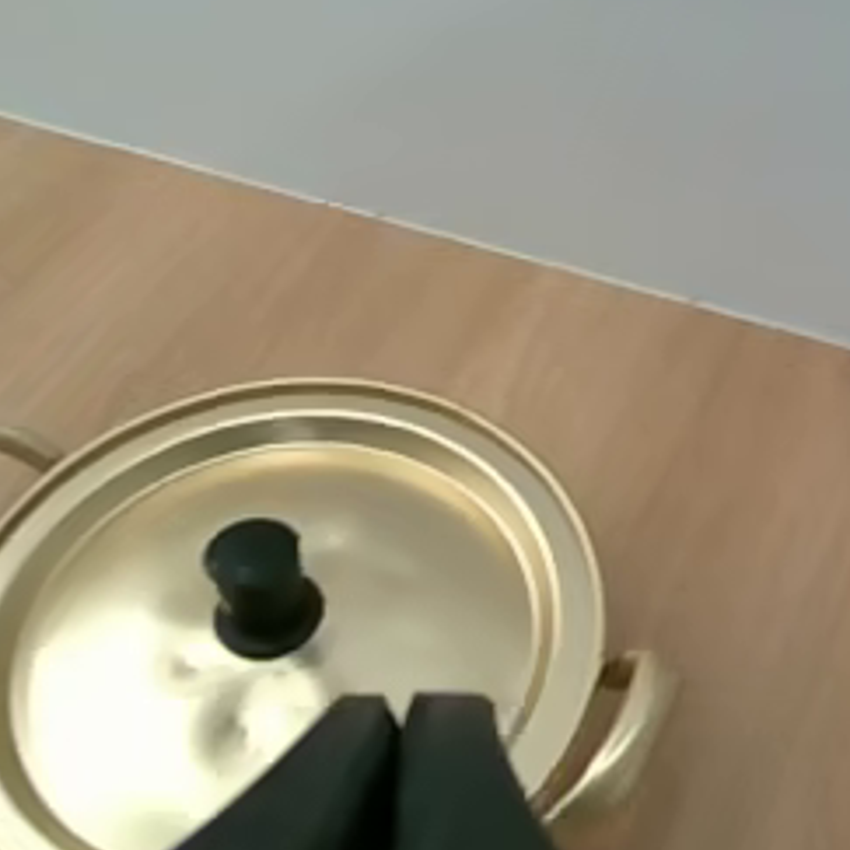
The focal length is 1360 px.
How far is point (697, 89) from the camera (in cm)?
47.1
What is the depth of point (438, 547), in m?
0.369
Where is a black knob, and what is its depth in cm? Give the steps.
Location: (253, 561)
Edge pixels: (233, 527), (285, 654)
Size in pixels = √((285 - 233)² + (654 - 527)²) = 137 px
True size ≈ 3.5 cm
Distance from the camera = focal length × true size / size in pixels = 1360 × 3.5 / 137 = 34.7 cm
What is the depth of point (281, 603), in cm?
33.6
